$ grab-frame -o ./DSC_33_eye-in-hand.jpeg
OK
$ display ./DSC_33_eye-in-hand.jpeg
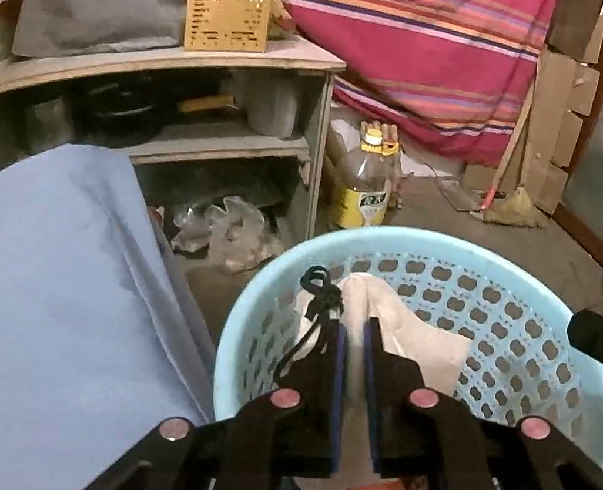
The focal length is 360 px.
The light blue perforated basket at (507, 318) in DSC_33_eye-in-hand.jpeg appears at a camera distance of 0.26 m.
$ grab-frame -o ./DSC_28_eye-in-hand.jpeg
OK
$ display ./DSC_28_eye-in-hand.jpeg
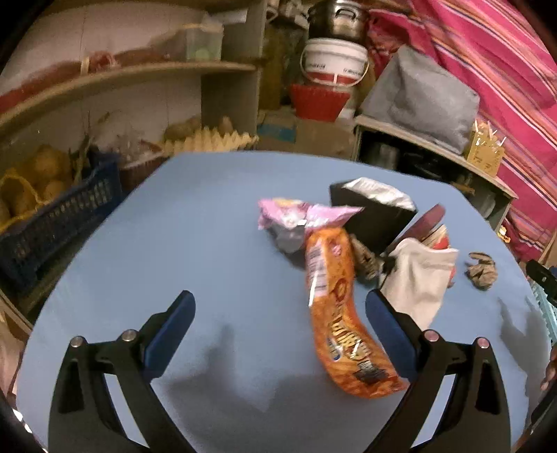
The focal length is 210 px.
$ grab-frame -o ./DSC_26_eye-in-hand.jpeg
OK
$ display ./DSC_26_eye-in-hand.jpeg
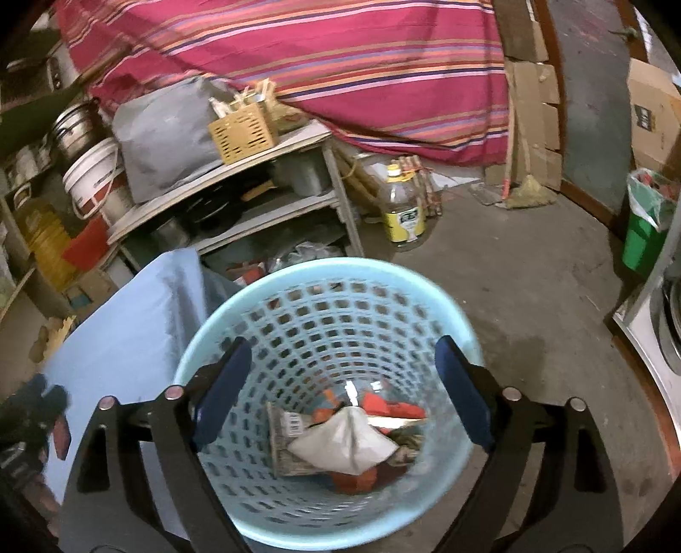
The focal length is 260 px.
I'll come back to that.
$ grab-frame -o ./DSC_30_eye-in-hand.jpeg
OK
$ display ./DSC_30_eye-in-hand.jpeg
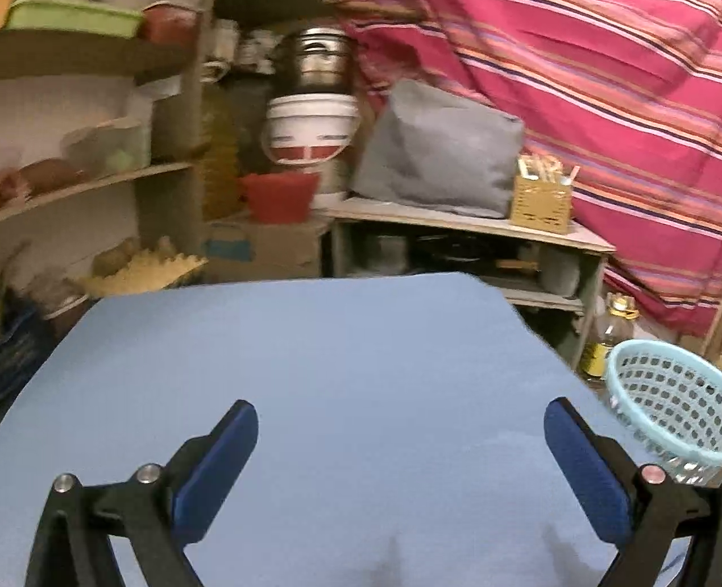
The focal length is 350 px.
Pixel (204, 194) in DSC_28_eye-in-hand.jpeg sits 0.30 m from the camera.
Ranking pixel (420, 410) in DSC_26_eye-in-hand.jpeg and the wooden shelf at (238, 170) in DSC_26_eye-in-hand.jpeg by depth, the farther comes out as the wooden shelf at (238, 170) in DSC_26_eye-in-hand.jpeg.
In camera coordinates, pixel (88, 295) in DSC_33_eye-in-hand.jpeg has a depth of 0.21 m.
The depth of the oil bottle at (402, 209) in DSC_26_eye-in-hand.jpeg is 0.94 m.
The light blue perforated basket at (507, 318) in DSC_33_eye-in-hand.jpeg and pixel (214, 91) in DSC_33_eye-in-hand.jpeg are 0.75 m apart.
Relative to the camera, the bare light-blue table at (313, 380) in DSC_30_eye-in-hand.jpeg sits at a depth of 0.37 m.
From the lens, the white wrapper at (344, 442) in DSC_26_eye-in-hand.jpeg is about 0.25 m away.
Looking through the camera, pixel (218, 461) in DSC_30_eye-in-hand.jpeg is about 0.08 m away.
